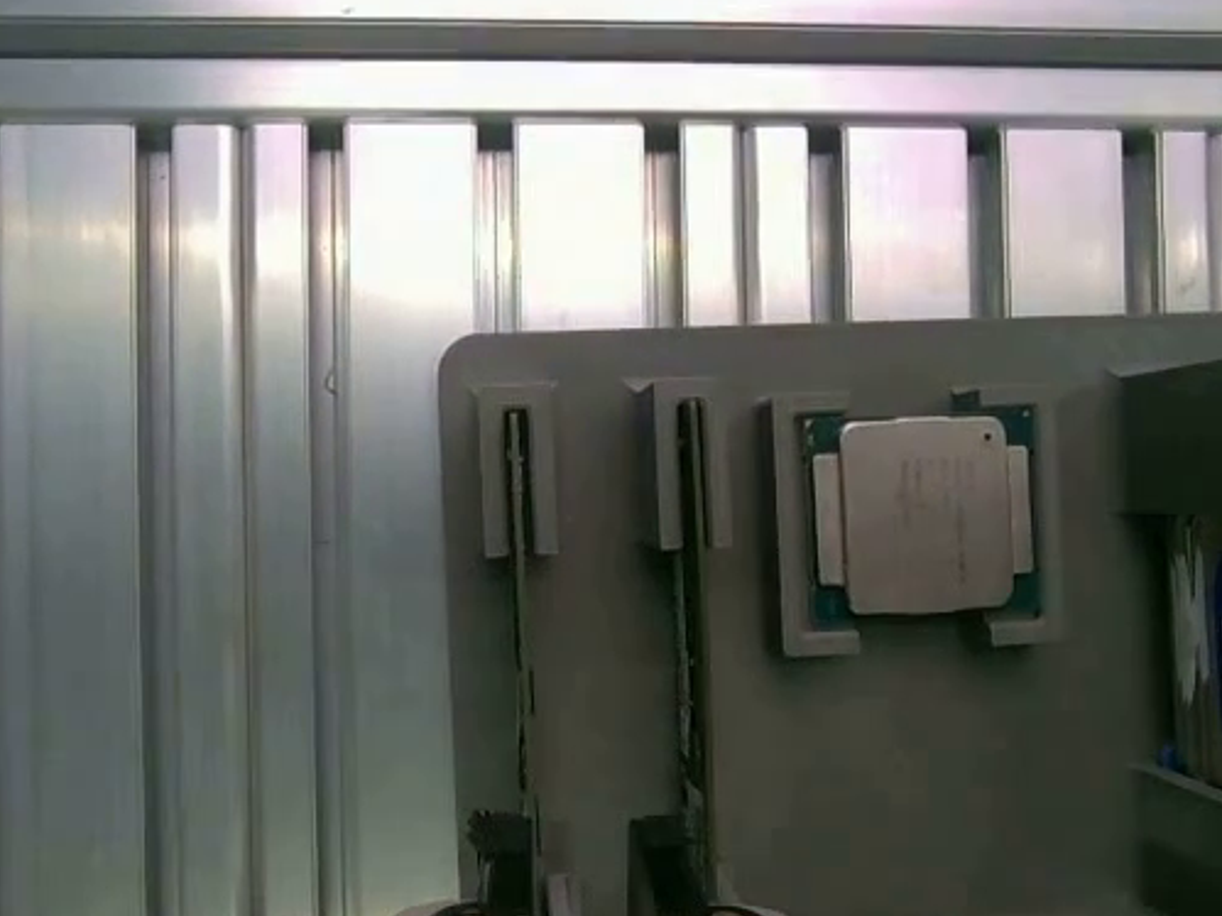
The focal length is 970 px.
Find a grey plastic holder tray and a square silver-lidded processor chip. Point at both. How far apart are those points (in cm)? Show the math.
Grey plastic holder tray: at (924, 770), depth ≈ 22.3 cm
Square silver-lidded processor chip: at (924, 481), depth ≈ 21.0 cm
Difference across the image ≈ 6.7 cm
Depth difference = 22.3 - 21.0 = 1.3 cm
Straight-line distance = sqrt(difference across the image^2 + depth difference^2) = sqrt(6.7^2 + 1.3^2) = 6.8 cm
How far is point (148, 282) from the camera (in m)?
0.227
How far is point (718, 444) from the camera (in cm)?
19.8
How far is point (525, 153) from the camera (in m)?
0.230
